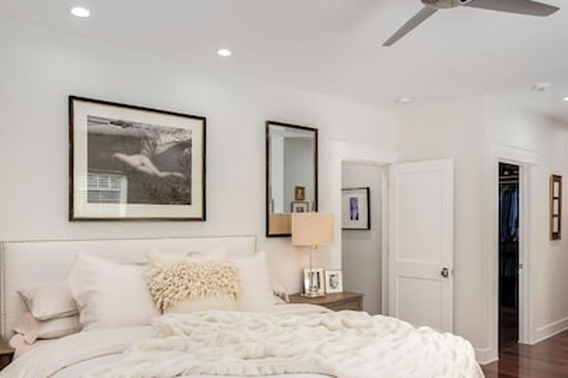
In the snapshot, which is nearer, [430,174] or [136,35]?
[136,35]

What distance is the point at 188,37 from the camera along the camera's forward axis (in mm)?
3378

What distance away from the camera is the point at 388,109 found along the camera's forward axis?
5.26 m

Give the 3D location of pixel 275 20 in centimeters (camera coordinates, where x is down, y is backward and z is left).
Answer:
(-102, -305, 4)

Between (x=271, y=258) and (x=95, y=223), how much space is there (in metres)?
1.52

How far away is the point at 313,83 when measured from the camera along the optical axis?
440cm

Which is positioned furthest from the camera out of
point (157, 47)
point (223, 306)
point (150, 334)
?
point (157, 47)

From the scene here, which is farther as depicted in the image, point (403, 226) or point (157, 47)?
point (403, 226)

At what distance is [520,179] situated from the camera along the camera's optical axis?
5228 millimetres

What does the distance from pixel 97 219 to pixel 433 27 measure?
255 centimetres

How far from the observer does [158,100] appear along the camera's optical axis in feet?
12.3

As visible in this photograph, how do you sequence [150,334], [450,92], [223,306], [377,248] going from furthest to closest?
[377,248]
[450,92]
[223,306]
[150,334]

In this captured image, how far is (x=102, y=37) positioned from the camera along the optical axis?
11.2ft

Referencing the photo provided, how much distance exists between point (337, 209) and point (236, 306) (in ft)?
6.42

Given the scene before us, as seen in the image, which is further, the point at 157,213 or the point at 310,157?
the point at 310,157

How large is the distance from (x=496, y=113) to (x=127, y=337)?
13.1 feet

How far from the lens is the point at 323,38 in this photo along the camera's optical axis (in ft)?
10.9

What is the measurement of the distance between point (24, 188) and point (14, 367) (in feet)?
4.21

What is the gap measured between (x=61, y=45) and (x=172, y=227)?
1.42 metres

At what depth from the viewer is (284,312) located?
3.16 metres

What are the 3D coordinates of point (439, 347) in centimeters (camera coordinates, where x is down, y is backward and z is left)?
(80, -233, -79)

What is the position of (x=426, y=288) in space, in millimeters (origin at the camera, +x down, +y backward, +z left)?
(1029, -4816, -1477)

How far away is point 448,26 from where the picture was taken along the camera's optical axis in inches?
118
